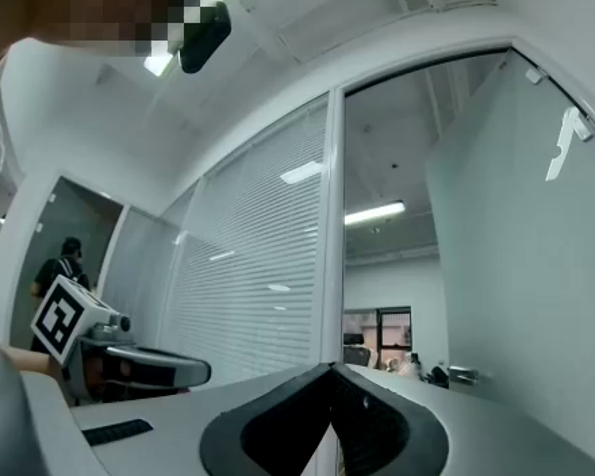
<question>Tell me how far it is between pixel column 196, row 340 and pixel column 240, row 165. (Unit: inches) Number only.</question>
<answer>37.4</answer>
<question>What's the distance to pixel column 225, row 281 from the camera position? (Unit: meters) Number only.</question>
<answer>0.786</answer>
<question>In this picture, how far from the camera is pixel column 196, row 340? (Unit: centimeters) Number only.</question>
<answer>77.1</answer>
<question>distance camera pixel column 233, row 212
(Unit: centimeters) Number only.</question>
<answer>97.3</answer>
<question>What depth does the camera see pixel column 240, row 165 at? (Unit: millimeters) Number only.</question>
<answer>1187</answer>
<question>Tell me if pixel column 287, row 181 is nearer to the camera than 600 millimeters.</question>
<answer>nope</answer>
